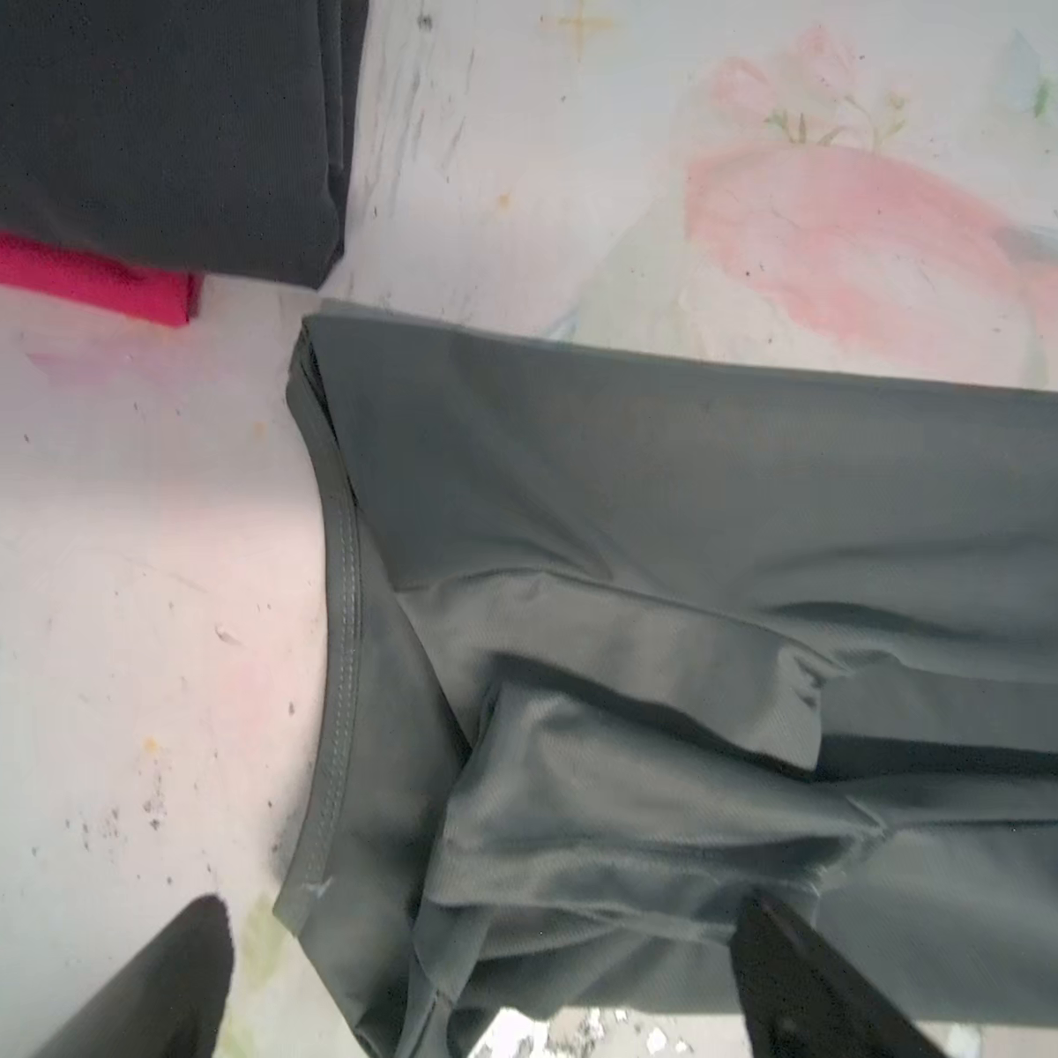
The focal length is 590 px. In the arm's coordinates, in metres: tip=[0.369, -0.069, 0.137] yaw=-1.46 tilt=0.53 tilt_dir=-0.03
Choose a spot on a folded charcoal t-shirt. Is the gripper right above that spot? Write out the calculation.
Folded charcoal t-shirt: at (1, 119)
Where the gripper would land: (443, 740)
Error right in the picture ≈ -0.131 m
Error up in the picture ≈ 0.183 m
Picture right, in the arm's axes = (cos(yaw), sin(yaw)) = (cos(-1.46), sin(-1.46)) = (0.111, -0.994)
Picture up, in the arm's axes = (-sin(yaw), cos(yaw)) = (0.994, 0.111)
Move = error right × picture right + error up × picture up = -0.131 × (0.111, -0.994) + 0.183 × (0.994, 0.111) = (0.167, 0.151) m
Target = tip + move = (0.369, -0.069) + (0.167, 0.151) = (0.536, 0.082) m
Distance to move = √(0.167² + 0.151²) = 0.225 m
Lined up (within 0.02 m)? 0.225 ≥ 0.02, so no
